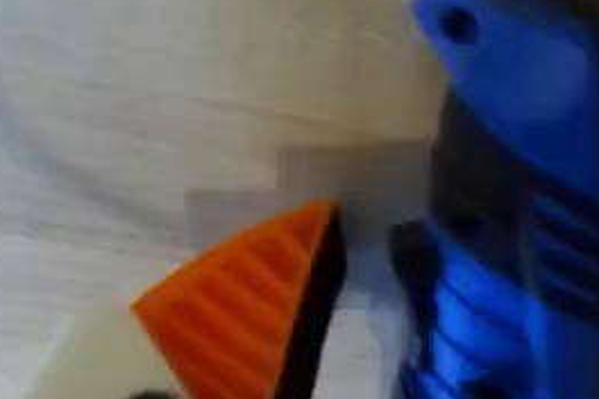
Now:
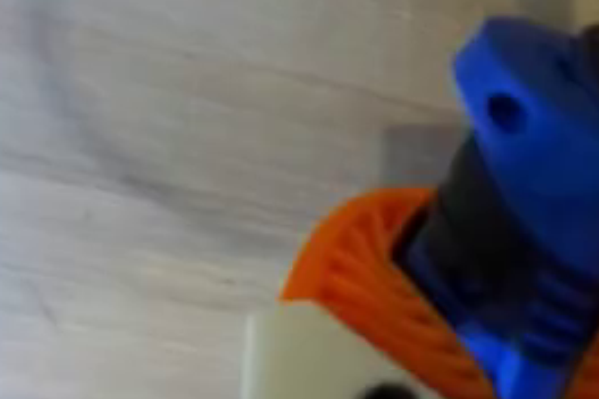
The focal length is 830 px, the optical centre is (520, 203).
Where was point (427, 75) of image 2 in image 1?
[361, 101]
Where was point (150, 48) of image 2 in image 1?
[51, 81]
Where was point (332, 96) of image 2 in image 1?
[257, 126]
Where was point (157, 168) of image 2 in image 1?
[72, 210]
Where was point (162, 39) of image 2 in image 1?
[62, 71]
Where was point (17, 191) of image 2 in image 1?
out of view
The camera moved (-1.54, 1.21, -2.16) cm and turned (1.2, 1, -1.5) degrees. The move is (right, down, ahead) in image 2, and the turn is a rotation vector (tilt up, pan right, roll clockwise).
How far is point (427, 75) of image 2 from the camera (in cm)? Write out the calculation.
In image 1: (361, 101)
Lens distortion: small
With the camera's turn undone = (361, 101) rotated by (-1.2, -1, 1.5) degrees = (349, 114)
Disparity in x = 349 - 427 = -78 px
Pixels from centre = 349 - 520 = -171 px
Depth = (focal length × move right - pixels from centre × move ahead) / disparity = (830 × (-1.54) - (-171) × (-2.16)) / (-78) = (-1278.2 - 369.36) / (-78) = -1647.56 / (-78) = 21.1 cm
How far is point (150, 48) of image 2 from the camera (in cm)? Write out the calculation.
In image 1: (51, 81)
Lens distortion: small
With the camera's turn undone = (51, 81) rotated by (-1.2, -1, 1.5) degrees = (36, 85)
Disparity in x = 36 - 150 = -114 px
Pixels from centre = 36 - 520 = -484 px
Depth = (focal length × move right - pixels from centre × move ahead) / disparity = (830 × (-1.54) - (-484) × (-2.16)) / (-114) = (-1278.2 - 1045.44) / (-114) = -2323.64 / (-114) = 20.4 cm
